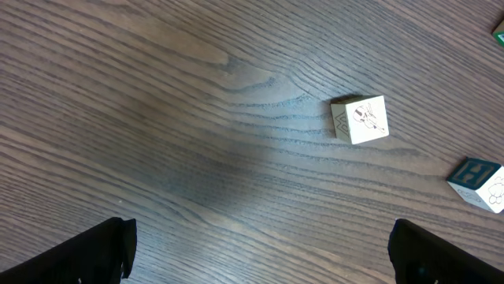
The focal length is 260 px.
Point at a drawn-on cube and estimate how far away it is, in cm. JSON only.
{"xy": [475, 180], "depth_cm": 21.5}
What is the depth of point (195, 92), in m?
0.204
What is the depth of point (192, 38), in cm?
19.8
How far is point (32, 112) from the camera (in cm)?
19.4
